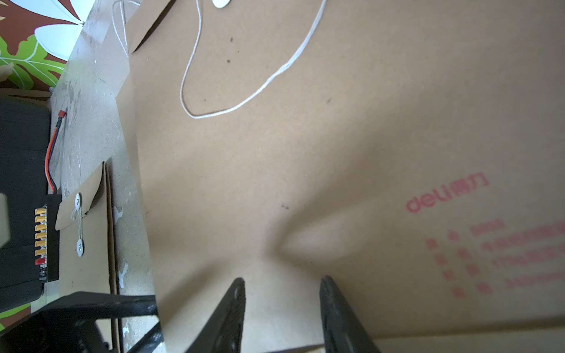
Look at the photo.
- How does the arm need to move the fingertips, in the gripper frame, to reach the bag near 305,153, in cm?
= 1.2 right, 5.2 up, 3.4 forward
